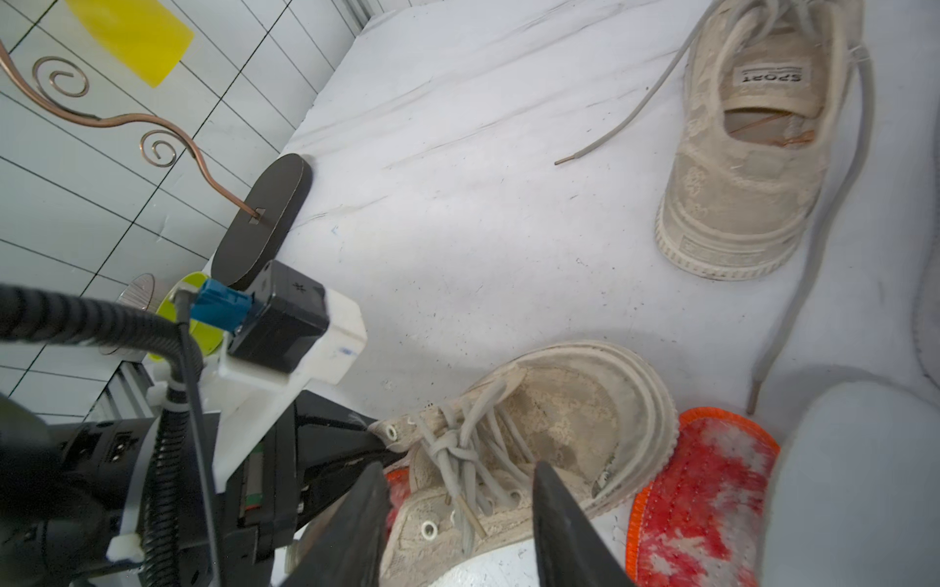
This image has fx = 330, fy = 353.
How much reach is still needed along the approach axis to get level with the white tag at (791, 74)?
About 7 inches along the axis.

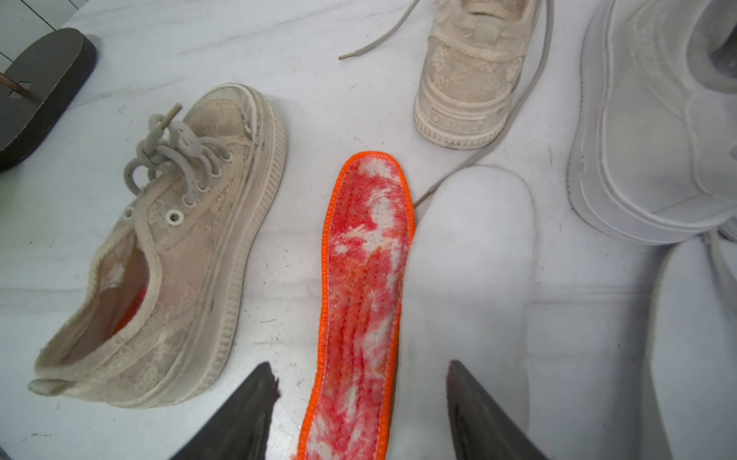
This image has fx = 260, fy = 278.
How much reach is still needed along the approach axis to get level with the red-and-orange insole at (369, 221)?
About 5 inches along the axis.

